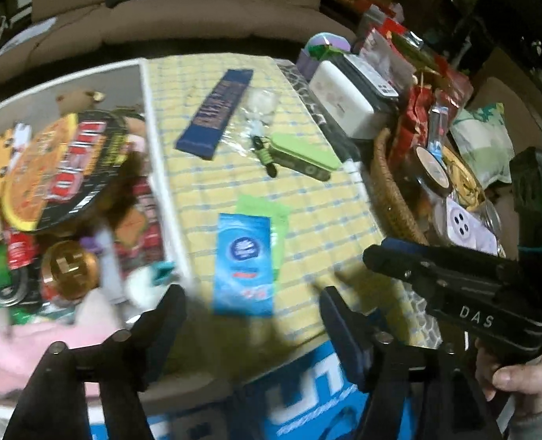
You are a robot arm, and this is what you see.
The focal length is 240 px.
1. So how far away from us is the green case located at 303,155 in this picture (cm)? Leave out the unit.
34.0
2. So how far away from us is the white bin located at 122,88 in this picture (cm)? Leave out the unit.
27.2
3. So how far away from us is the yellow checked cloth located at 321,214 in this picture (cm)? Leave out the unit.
34.8
